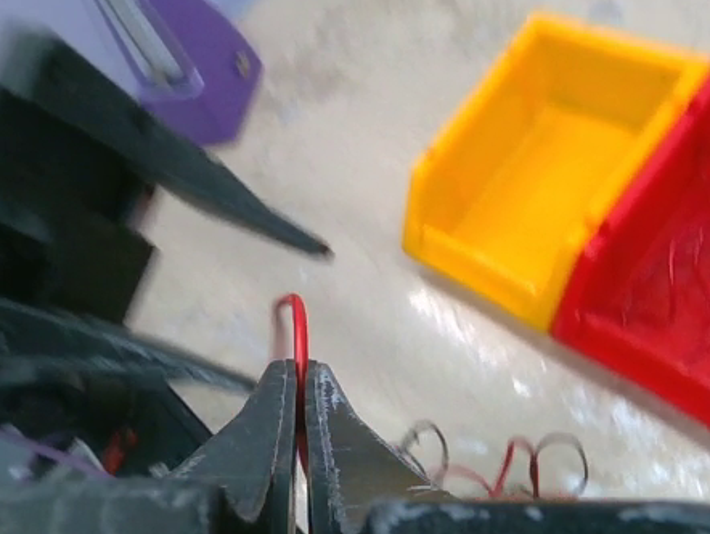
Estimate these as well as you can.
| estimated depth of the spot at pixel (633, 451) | 0.38 m. |
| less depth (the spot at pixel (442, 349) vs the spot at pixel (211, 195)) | The spot at pixel (211, 195). |
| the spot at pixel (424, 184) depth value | 0.43 m. |
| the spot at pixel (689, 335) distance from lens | 0.39 m. |
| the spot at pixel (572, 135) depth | 0.48 m. |
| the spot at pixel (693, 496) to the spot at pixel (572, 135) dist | 0.26 m. |
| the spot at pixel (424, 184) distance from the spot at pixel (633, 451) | 0.21 m. |
